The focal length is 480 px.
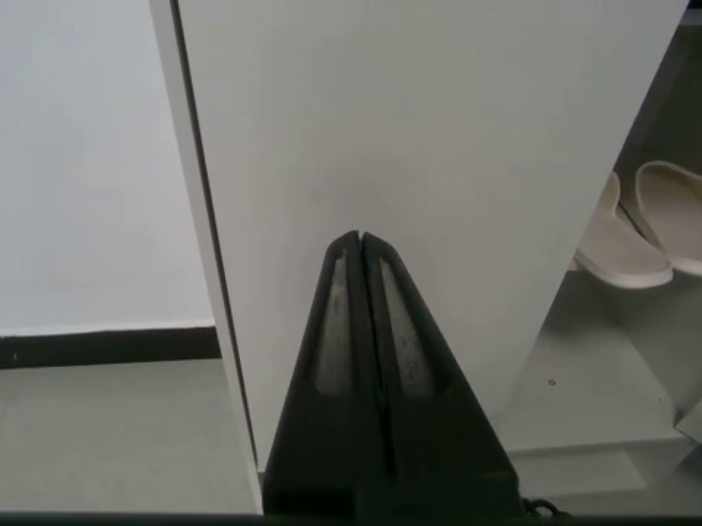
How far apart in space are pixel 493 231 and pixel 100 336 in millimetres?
640

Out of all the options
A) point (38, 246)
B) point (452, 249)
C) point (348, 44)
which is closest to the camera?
point (348, 44)

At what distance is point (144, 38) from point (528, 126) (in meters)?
0.393

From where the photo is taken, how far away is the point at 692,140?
55.4 centimetres

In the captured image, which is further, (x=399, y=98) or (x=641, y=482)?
(x=641, y=482)

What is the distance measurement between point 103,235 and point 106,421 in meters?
0.284

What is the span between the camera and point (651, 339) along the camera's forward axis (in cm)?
62.4

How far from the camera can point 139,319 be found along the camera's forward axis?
713mm

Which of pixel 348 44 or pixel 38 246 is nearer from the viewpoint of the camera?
pixel 348 44

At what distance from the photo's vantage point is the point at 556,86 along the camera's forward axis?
26.2 centimetres

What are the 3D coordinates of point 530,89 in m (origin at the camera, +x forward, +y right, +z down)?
(0.260, 0.094, -0.091)

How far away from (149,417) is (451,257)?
57.1 centimetres

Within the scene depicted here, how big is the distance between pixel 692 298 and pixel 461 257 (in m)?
0.378

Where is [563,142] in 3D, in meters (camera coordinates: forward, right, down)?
(0.284, 0.121, -0.069)

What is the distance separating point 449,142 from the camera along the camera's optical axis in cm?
27.3

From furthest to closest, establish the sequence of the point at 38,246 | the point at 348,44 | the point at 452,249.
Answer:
the point at 38,246
the point at 452,249
the point at 348,44

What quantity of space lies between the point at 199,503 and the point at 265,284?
444mm

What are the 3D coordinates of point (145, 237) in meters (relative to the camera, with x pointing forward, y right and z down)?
(0.623, -0.273, -0.034)

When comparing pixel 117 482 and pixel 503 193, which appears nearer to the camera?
pixel 503 193

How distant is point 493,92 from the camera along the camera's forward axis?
0.258 meters

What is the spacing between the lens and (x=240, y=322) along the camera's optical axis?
0.336 m

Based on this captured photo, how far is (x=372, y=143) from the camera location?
0.265 m

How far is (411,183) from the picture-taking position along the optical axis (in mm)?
287
